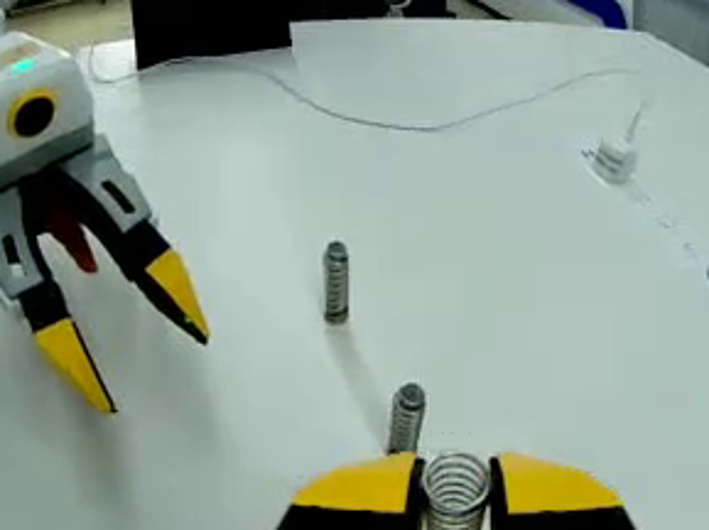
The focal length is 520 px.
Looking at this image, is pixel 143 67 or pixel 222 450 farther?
pixel 143 67

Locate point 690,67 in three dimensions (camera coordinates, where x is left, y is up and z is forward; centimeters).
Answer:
(-67.3, 39.9, 83.4)

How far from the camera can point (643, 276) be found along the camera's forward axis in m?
0.368

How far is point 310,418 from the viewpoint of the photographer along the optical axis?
0.914 ft

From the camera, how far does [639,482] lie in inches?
9.49

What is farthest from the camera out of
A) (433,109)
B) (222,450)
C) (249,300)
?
(433,109)

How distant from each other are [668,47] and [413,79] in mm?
723

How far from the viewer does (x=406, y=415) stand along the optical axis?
0.230 meters

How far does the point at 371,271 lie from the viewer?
36.6 centimetres

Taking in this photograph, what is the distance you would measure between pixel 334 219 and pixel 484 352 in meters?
0.162

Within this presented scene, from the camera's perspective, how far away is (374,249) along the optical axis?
38.5 centimetres

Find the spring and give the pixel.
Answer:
(452, 501)

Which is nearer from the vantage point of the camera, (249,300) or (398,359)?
(398,359)

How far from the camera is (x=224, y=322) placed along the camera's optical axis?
12.86 inches

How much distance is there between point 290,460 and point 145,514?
8.4 cm

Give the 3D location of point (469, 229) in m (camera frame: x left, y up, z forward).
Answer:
(-0.092, 0.028, 0.406)

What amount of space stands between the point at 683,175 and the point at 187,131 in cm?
54.4

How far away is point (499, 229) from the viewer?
40.7 cm
